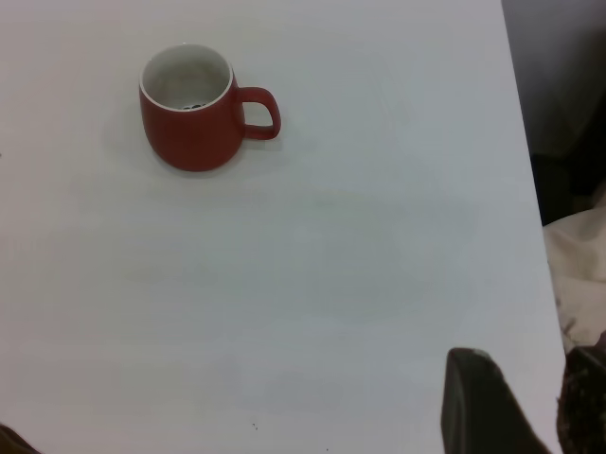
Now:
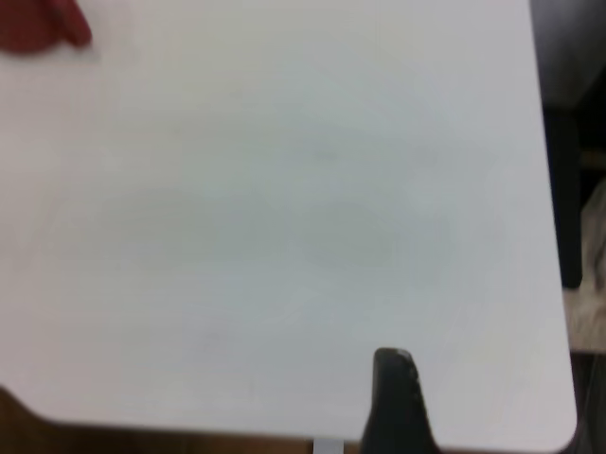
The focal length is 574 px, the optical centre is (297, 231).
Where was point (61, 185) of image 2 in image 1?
[68, 232]
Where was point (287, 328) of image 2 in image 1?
[287, 368]
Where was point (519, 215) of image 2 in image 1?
[512, 254]
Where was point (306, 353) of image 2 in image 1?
[306, 392]
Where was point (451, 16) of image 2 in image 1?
[439, 69]
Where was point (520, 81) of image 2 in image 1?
[507, 128]
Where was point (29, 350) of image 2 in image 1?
[34, 392]
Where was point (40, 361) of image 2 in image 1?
[43, 404]
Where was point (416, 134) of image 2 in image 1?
[409, 178]
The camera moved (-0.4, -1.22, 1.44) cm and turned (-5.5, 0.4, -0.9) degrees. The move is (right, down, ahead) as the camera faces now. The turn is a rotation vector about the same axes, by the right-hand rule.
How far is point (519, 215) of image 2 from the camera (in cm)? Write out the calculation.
Match in image 1: (512, 254)
Lens distortion: small
Without the rotation = (512, 254) rotated by (5.5, -0.4, 0.9) degrees = (508, 202)
Shift in y = 202 - 215 = -13 px
Pixels from centre = 202 - 231 = -29 px
Depth = (focal length * move down - pixels from centre * move ahead) / shift = (574 * (-1.22) - (-29) * 1.44) / (-13) = (-700.28 - (-41.76)) / (-13) = -658.52 / (-13) = 50.7 cm
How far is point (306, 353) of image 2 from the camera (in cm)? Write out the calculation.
Match in image 1: (306, 392)
Lens distortion: small
Without the rotation = (306, 392) rotated by (5.5, -0.4, 0.9) degrees = (300, 334)
Shift in y = 334 - 353 = -19 px
Pixels from centre = 334 - 231 = 103 px
Depth = (focal length * move down - pixels from centre * move ahead) / shift = (574 * (-1.22) - 103 * 1.44) / (-19) = (-700.28 - 148.32) / (-19) = -848.6 / (-19) = 44.7 cm
